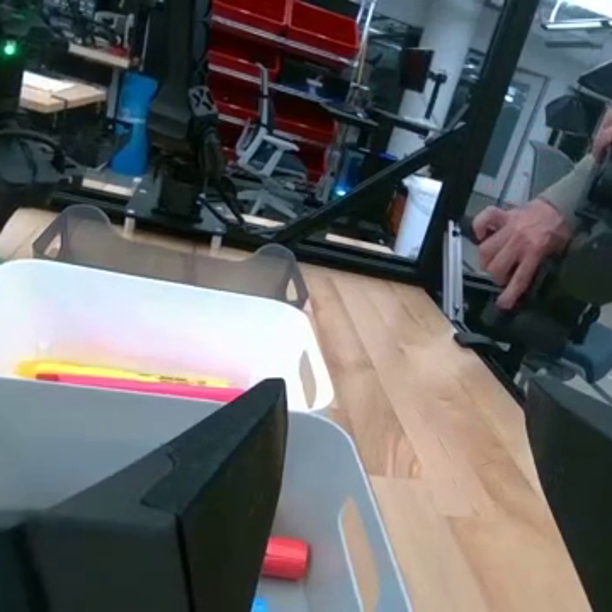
Tell me the along-axis distance from the gripper's tips to the yellow marker. Use mm. No need to be exact. Number only. 271
Gripper needs to go left or right to reach the yellow marker? left
